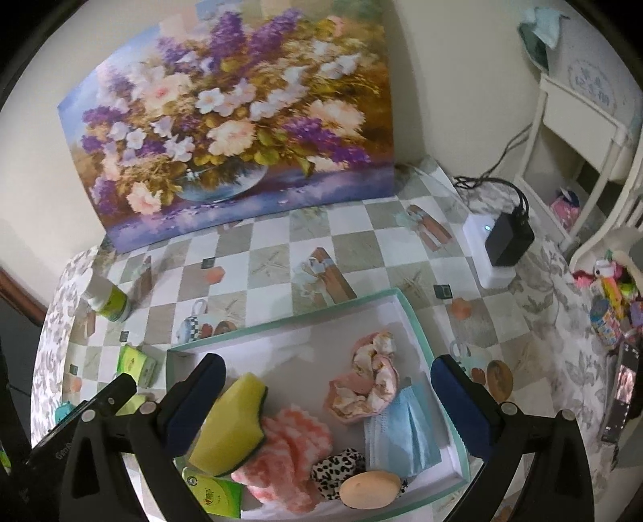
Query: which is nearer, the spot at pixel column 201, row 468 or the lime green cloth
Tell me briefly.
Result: I can't spot any lime green cloth.
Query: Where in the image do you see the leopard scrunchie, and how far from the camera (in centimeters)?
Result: column 338, row 470, 16 centimetres
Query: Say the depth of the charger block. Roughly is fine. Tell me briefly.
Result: It's 23 centimetres away.
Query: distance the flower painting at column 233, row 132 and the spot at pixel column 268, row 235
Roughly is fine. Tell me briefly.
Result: Just about 17 centimetres.
